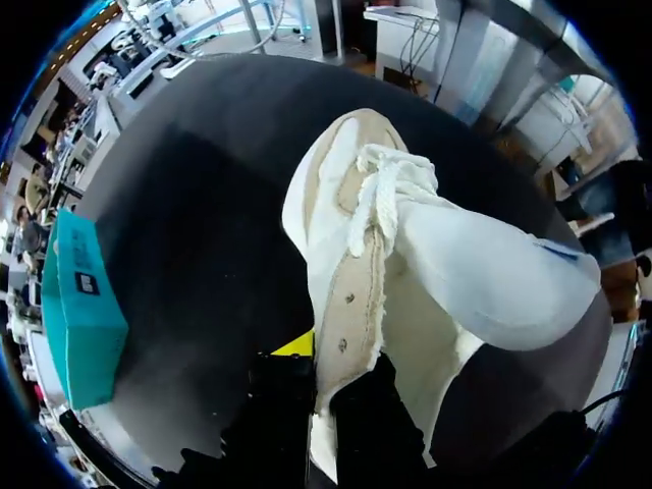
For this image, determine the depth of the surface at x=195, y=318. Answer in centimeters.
24.0 cm

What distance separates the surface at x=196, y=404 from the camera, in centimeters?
21.0 cm

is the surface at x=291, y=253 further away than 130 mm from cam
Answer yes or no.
Yes

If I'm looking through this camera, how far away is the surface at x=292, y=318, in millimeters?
229 mm

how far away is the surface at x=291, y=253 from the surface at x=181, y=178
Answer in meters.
0.248 m

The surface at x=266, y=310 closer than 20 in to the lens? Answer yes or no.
Yes

